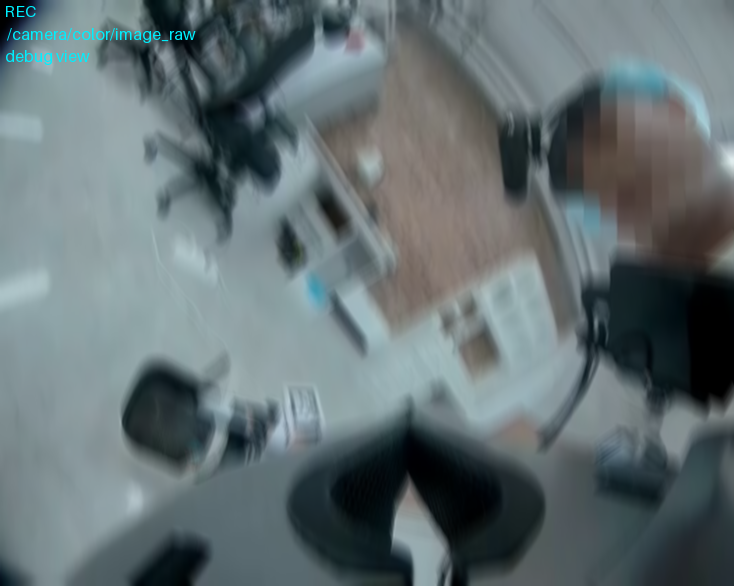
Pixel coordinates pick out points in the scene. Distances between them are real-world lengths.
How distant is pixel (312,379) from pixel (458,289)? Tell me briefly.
Straight line: 1.56 metres.
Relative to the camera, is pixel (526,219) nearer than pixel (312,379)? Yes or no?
no
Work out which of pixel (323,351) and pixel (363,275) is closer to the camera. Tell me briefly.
Pretty sure it's pixel (323,351).
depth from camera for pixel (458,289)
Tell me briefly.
Depth: 1.95 metres.
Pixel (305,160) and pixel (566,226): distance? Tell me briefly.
Roughly 2.41 metres in a straight line.
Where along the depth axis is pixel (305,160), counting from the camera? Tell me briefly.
About 1.35 metres.
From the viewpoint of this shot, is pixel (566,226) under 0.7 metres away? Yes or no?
no
